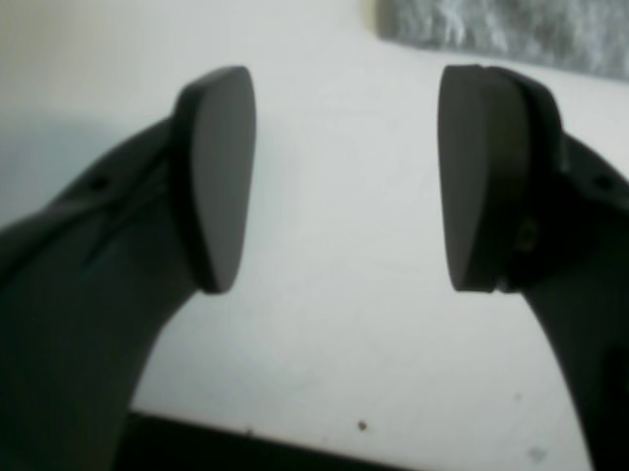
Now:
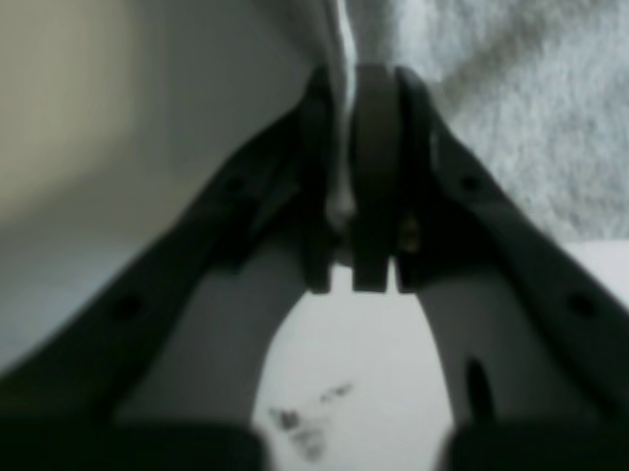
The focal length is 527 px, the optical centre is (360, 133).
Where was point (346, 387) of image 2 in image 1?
hidden
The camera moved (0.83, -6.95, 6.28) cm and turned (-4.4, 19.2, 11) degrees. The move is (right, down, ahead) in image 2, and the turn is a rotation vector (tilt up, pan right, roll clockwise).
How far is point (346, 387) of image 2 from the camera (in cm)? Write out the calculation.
Match in image 1: hidden, so can't triangulate
Depth ≈ 11.7 cm
